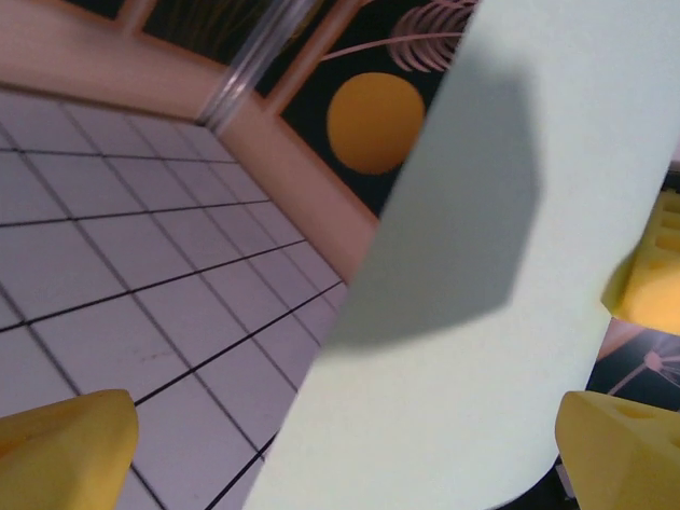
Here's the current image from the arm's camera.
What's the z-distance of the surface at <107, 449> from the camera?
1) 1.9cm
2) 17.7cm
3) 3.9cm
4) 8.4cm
4) 8.4cm
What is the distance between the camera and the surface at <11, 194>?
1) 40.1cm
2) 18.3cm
1) 40.1cm
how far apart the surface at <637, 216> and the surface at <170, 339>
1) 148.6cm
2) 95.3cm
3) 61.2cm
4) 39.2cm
4) 39.2cm
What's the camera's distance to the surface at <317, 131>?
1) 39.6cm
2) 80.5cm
2) 80.5cm
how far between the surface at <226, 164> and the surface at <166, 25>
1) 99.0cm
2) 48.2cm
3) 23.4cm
3) 23.4cm
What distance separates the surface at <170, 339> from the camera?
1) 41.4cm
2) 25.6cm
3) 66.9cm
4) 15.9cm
1) 41.4cm
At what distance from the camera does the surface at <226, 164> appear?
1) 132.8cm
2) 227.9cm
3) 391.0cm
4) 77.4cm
4) 77.4cm
